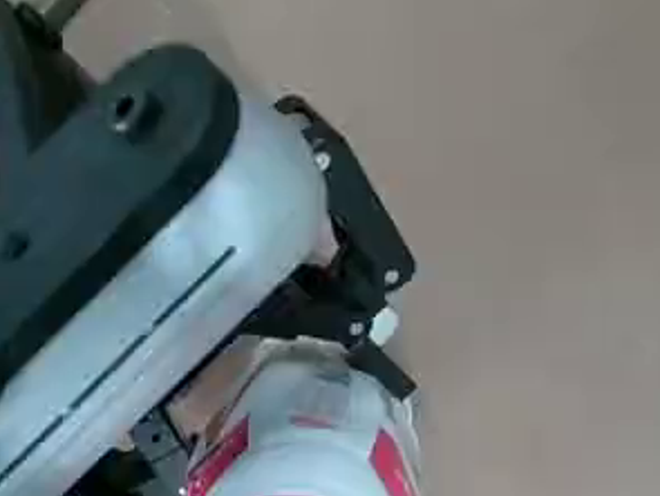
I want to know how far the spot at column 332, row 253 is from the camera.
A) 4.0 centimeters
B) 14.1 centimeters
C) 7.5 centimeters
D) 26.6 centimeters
D
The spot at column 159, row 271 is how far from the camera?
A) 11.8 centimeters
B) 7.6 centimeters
A
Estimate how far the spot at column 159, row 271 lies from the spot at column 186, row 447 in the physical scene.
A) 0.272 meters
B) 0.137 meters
B
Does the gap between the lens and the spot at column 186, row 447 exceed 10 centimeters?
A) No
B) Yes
B
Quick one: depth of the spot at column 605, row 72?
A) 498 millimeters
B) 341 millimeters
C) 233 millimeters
B
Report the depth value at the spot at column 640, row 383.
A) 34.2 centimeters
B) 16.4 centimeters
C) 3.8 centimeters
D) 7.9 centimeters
A
